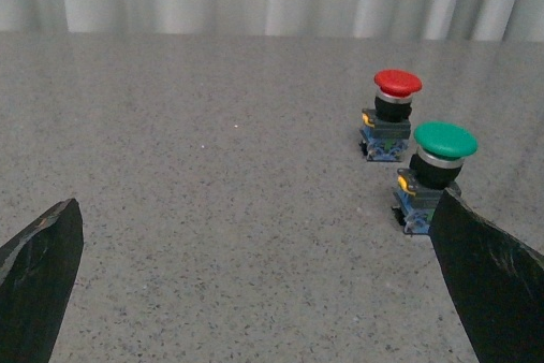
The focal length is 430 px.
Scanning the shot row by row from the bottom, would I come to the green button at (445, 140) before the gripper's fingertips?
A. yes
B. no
B. no

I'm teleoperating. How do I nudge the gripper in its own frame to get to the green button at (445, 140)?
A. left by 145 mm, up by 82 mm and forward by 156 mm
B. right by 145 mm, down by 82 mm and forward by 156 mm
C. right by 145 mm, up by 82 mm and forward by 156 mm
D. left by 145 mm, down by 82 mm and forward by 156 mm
B. right by 145 mm, down by 82 mm and forward by 156 mm

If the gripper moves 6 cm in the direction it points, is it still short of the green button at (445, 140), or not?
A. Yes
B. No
A. Yes

